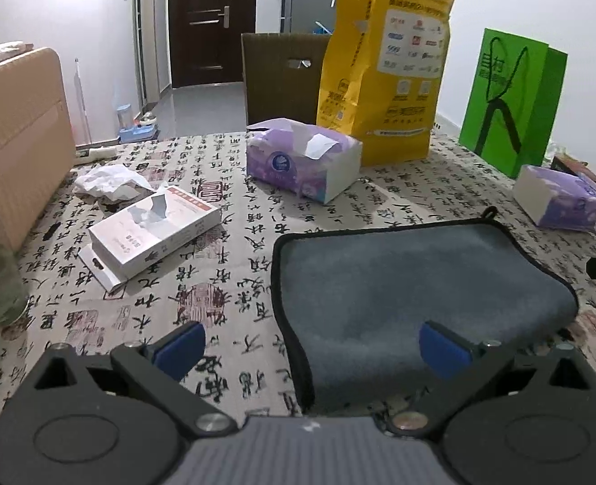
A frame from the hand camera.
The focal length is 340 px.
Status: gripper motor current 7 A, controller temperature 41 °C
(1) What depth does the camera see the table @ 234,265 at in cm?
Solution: 33.6 cm
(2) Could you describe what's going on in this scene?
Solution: A gripper with two blue-padded fingers is reaching over a cloth-covered table with a dark grey cloth lying on it. Around it are tissue packs, a white box, a yellow bag and a green bag, with cardboard boxes at the edges. Behind the table, a tiled floor leads to a dark door.
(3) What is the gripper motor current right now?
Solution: The gripper motor current is 7 A.
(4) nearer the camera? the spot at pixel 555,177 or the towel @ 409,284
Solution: the towel @ 409,284
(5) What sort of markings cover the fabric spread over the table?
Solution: Black Chinese characters with reddish-brown patches
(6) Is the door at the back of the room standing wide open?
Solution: No, the dark door at the back looks closed.
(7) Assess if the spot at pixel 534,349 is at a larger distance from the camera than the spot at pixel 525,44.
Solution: no
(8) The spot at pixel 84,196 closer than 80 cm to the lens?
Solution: yes
